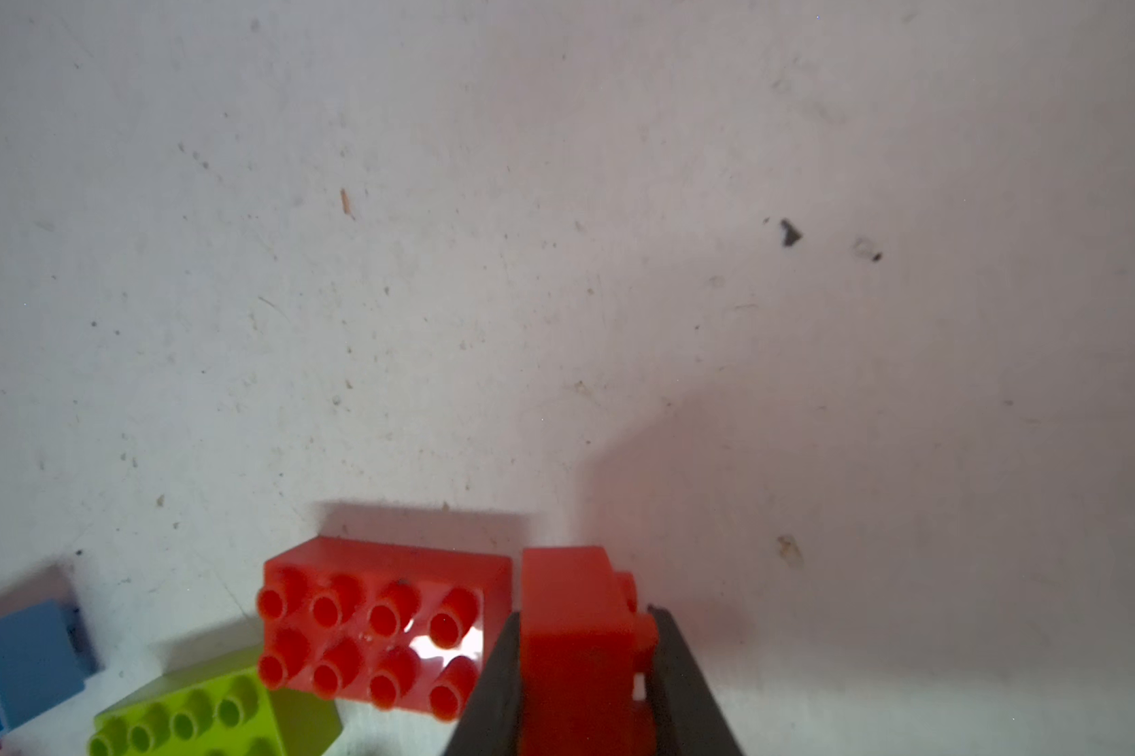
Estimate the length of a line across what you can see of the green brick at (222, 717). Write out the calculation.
True span ≈ 7.1 cm
Opposite edges: (95, 717), (338, 717)
Span in the image = 338 - 95 = 243 px
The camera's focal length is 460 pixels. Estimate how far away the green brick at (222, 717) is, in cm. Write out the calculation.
Depth = focal length × true span / span in the image = 460 × 7.1 / 243 = 13.4 cm
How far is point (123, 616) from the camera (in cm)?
15.6
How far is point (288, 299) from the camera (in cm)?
14.0
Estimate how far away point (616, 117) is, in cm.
11.9
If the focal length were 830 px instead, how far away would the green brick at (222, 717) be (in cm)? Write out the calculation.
Depth = focal length × true span / span in the image = 830 × 7.1 / 243 = 24.3 cm
